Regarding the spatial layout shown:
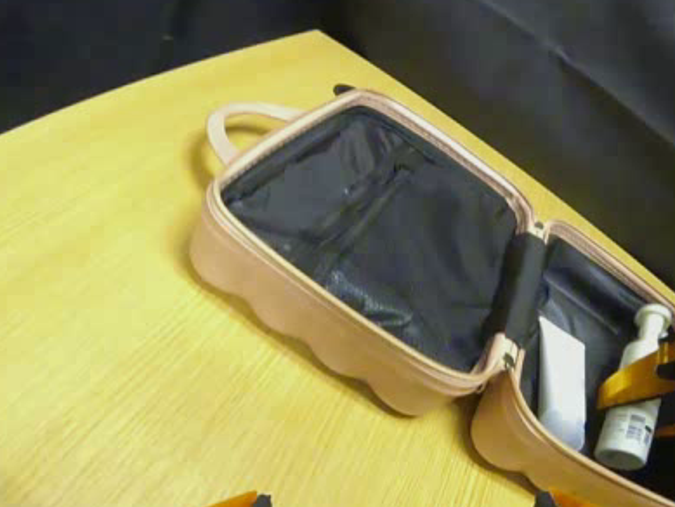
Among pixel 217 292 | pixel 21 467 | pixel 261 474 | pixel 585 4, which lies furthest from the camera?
pixel 585 4

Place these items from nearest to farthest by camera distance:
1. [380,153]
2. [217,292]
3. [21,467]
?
[21,467], [217,292], [380,153]

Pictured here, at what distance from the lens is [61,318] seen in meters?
0.28

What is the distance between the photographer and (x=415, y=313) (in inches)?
13.68

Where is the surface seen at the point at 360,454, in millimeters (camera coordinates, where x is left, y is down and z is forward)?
(-11, 139, 316)

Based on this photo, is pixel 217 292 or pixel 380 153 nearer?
pixel 217 292

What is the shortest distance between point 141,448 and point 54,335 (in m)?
0.08

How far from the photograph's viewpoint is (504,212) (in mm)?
501

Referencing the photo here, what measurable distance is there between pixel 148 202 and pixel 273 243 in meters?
0.11

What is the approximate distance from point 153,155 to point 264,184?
0.11m

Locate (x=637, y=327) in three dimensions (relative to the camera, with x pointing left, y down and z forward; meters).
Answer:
(-0.319, 0.089, 0.520)

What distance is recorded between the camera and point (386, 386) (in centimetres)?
33.2

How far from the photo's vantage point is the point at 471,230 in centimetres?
45.7

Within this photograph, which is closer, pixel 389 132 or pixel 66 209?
pixel 66 209

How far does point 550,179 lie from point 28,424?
71.6cm

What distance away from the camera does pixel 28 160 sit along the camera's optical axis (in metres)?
0.34

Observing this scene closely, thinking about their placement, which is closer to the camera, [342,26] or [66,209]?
[66,209]

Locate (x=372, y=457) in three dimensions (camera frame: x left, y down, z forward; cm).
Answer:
(-1.8, 14.2, 31.8)

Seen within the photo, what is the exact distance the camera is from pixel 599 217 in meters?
0.74

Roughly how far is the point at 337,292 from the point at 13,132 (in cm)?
27.2

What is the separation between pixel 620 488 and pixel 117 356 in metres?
0.33

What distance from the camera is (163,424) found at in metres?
0.27

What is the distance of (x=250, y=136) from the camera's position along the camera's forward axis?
474 millimetres
